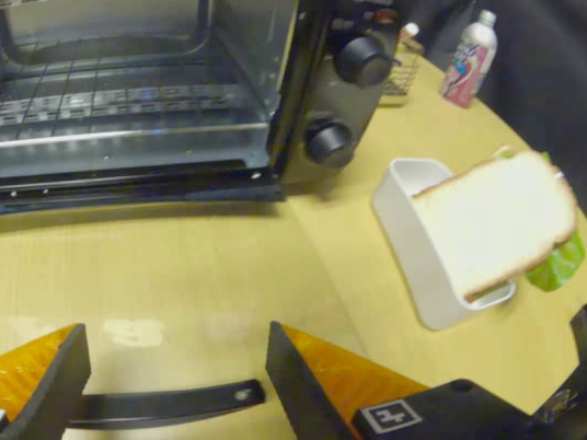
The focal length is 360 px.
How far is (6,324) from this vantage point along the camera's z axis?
0.16 metres

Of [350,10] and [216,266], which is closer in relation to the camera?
[350,10]

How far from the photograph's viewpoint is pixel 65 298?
0.18 meters

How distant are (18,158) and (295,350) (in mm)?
228

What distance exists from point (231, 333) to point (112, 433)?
0.329 feet

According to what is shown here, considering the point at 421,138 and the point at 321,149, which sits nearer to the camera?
the point at 321,149

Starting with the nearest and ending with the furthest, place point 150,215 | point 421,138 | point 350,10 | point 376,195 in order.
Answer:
point 350,10, point 150,215, point 376,195, point 421,138

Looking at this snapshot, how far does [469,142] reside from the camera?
0.47 m

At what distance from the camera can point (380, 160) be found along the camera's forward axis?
1.210 ft

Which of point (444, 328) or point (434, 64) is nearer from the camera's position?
point (444, 328)

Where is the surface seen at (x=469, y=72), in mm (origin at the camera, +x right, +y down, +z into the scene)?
(314, -258, 499)

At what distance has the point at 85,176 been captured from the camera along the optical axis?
0.670 ft

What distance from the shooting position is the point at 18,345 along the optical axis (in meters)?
0.15

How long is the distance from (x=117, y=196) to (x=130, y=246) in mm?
40

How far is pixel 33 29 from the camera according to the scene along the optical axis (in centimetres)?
24.8

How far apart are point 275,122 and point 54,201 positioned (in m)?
0.16

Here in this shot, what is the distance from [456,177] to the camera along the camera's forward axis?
269mm

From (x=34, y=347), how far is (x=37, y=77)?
31.0cm

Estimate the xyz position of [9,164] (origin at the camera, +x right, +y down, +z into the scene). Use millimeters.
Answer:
(-195, -42, 190)

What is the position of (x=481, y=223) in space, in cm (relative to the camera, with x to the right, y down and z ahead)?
(14.6, 0.6, 24.9)

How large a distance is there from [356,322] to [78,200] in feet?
0.69

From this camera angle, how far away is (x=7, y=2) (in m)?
0.10

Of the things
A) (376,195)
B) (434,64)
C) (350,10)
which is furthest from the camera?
(434,64)
